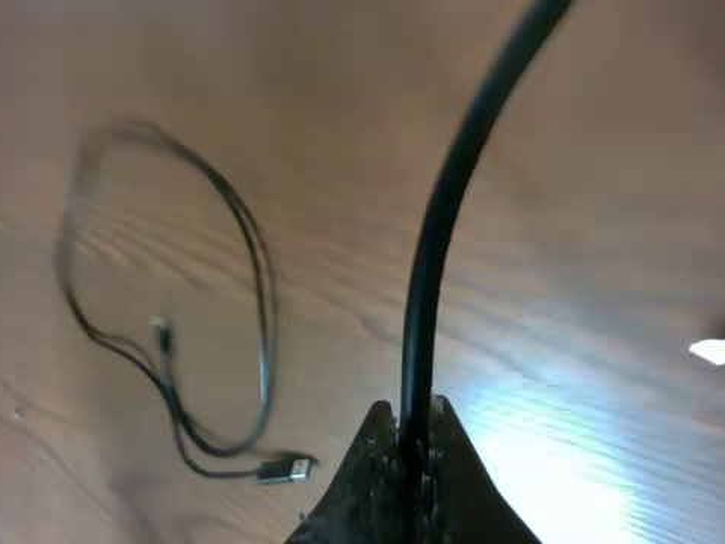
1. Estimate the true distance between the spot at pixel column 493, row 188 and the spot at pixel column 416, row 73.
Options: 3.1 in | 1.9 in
3.1 in
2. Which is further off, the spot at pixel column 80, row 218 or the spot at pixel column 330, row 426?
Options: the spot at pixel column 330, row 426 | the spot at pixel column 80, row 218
the spot at pixel column 80, row 218
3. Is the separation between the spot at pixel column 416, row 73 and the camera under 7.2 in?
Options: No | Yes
No
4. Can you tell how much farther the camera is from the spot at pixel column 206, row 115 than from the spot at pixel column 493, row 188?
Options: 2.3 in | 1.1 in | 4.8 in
4.8 in
